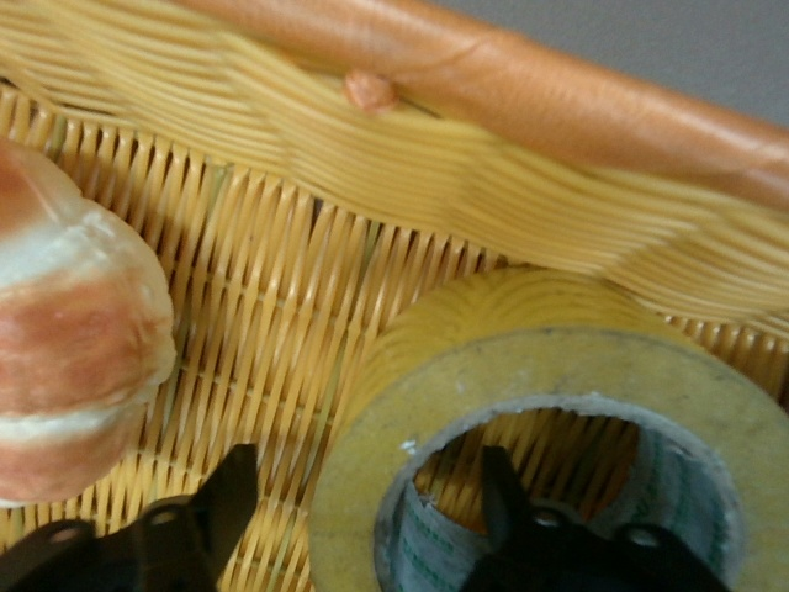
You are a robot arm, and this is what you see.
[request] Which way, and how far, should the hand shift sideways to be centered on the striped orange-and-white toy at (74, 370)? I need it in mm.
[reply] Left: 59 millimetres
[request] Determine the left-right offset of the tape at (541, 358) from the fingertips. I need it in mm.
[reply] Right: 38 millimetres
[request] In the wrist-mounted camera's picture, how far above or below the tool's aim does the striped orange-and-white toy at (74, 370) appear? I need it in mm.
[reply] Up: 53 millimetres
